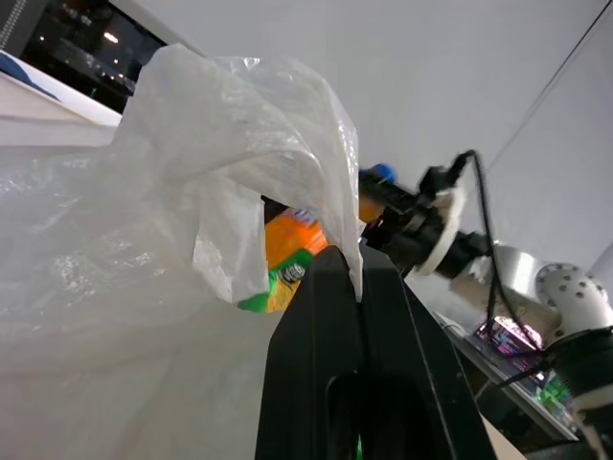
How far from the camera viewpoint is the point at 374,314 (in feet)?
0.210

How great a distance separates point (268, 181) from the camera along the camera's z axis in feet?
0.338

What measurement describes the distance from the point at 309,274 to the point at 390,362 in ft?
0.077

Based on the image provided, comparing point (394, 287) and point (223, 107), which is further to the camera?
point (223, 107)

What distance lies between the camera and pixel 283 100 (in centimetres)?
9.7

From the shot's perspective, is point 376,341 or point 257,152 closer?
point 376,341

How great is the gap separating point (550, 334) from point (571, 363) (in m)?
0.025

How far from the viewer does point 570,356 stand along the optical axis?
0.922ft

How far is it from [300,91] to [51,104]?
43.0cm

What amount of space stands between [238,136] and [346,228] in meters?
0.042

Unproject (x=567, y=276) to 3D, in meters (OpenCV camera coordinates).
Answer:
(0.213, 0.036, 0.308)

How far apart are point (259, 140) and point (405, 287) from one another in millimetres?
52

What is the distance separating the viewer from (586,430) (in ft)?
0.866

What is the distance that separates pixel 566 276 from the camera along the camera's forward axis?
30.8cm

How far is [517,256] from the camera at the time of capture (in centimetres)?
32.1

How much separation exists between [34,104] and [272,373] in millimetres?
471

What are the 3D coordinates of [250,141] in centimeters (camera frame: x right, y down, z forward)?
(-1.4, -2.3, 9.7)

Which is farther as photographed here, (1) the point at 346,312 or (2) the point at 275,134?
(2) the point at 275,134

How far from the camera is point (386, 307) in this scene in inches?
2.57

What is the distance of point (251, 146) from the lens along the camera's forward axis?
9.7cm

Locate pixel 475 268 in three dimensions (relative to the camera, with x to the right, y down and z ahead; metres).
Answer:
(0.141, 0.030, 0.316)
